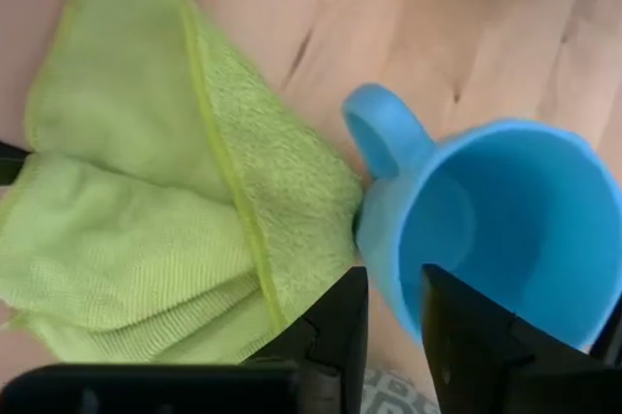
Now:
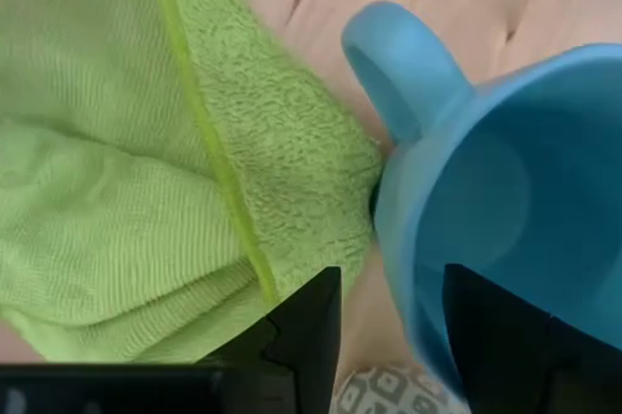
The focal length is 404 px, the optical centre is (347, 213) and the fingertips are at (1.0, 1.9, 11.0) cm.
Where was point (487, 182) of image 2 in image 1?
[441, 210]
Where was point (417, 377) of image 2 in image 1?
[392, 373]
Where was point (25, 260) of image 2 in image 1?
[61, 273]
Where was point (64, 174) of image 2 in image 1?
[99, 202]
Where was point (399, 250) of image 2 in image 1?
[386, 262]
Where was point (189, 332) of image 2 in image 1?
[202, 334]
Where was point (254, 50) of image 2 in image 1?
[264, 106]
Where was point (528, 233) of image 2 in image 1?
[472, 249]
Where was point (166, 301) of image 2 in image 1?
[184, 307]
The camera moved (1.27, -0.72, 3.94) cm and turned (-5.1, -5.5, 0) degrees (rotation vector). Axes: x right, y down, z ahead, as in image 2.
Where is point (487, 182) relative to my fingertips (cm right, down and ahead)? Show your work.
Match in image 1: (441, 210)
Lens distortion: small
Without the rotation = (441, 210) rotated by (5.1, 5.5, 0) degrees = (484, 173)
Disparity in y = 173 − 182 = -9 px, too small to triangulate
Depth ≈ 16.5 cm
Right of the camera = (x − centre x) × depth ÷ focal length = (487 − 347) × 16.5 ÷ 404 = 5.7 cm
Down from the camera = (y − centre y) × depth ÷ focal length = (182 − 213) × 16.5 ÷ 404 = -1.3 cm
From the fingertips = (right, down, depth) − fingertips = (5.7, -1.3, 16.5) − (1.0, 1.9, 11.0) = (4.7, -3.2, 5.5) cm
Between the fingers? no
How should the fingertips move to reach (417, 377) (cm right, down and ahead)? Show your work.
Match in image 1: (392, 373)
Lens distortion: small
Without the rotation = (392, 373) rotated by (5.1, 5.5, 0) degrees = (430, 335)
Disparity in y = 335 − 377 = -42 px
Pixels from centre = 335 − 213 = 122 px
Depth = (focal length × move down − pixels from centre × move ahead) ÷ disparity = (404 × (-0.72) − 122 × 3.94) ÷ (-42) = (-290.88 − 480.68) ÷ (-42) = -771.56 ÷ (-42) = 18.4 cm
Right of the camera = (x − centre x) × depth ÷ focal length = (417 − 347) × 18.4 ÷ 404 = 3.2 cm
Down from the camera = (y − centre y) × depth ÷ focal length = (377 − 213) × 18.4 ÷ 404 = 7.5 cm
From the fingertips = (right, down, depth) − fingertips = (3.2, 7.5, 18.4) − (1.0, 1.9, 11.0) = (2.2, 5.6, 7.4) cm
Between the fingers? no
